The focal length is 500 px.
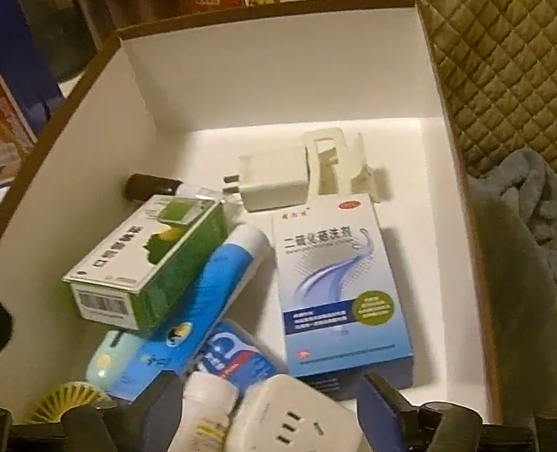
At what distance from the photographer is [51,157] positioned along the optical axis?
30.9 cm

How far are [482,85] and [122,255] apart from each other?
0.520 metres

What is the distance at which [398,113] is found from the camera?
16.81 inches

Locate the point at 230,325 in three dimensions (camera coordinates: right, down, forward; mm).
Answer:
(-27, 56, 285)

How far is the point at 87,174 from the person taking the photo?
35.0cm

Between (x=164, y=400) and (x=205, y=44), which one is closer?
(x=164, y=400)

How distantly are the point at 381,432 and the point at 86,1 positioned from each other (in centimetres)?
55.6

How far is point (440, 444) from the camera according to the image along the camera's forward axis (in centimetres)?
7.9

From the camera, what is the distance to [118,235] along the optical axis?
323 millimetres

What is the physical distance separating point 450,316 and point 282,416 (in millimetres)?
107

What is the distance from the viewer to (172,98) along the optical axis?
440 mm

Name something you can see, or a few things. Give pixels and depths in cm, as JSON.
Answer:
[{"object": "green carton", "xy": [148, 270], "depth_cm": 28.5}, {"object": "charger", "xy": [271, 181], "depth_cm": 36.8}, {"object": "blue-white carton", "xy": [340, 287], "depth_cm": 27.8}, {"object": "pill bottle", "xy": [203, 427], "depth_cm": 22.5}, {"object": "box", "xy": [462, 214], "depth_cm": 21.4}, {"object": "blue tube", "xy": [203, 307], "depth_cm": 29.8}]

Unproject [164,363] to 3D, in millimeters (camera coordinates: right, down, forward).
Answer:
(-62, 75, 271)

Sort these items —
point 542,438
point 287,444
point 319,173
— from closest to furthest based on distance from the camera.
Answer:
point 542,438 < point 287,444 < point 319,173

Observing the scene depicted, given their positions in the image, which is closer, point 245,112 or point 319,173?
point 319,173

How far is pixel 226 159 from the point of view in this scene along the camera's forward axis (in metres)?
0.433

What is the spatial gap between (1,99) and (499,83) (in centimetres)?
57.8

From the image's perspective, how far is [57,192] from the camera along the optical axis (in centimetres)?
31.3
